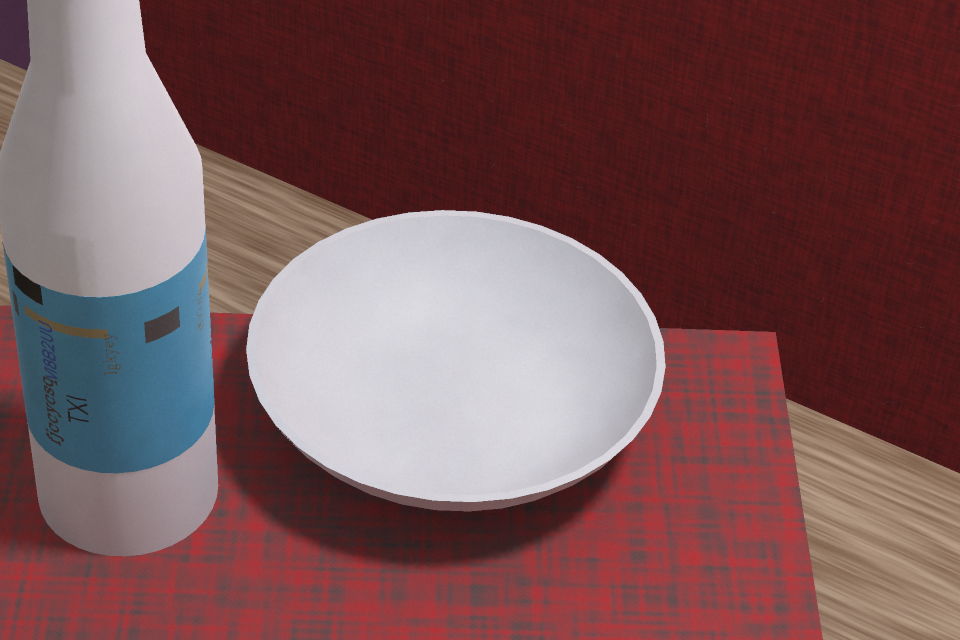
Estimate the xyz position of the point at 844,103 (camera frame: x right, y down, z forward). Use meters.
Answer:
(0.192, -0.114, 1.111)

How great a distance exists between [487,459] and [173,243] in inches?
6.33

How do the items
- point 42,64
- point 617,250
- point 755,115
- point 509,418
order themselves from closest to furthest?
1. point 42,64
2. point 509,418
3. point 755,115
4. point 617,250

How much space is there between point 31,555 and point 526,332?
19.5 centimetres

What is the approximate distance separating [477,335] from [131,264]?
19.2 cm

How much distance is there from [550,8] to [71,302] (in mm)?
610

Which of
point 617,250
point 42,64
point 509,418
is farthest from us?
point 617,250

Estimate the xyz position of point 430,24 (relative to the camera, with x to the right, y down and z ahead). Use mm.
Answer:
(-29, -172, 1233)

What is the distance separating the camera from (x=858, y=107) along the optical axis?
3.636 ft

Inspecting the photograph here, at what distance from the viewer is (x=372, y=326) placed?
0.76m

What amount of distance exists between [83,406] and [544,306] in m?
0.19

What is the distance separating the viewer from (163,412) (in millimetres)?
652

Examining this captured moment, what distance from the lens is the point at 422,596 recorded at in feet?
2.25

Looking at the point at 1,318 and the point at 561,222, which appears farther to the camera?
the point at 561,222

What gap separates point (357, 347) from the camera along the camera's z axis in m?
0.76

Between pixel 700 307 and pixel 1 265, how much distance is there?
0.56 m

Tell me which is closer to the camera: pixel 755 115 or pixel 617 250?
pixel 755 115

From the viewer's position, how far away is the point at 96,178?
0.59 meters

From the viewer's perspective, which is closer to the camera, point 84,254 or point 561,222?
point 84,254

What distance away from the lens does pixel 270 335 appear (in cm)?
73.1

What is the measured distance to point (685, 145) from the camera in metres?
1.19

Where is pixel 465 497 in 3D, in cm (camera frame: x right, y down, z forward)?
(-0.5, 5.6, 67.1)

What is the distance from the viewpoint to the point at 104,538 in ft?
2.25
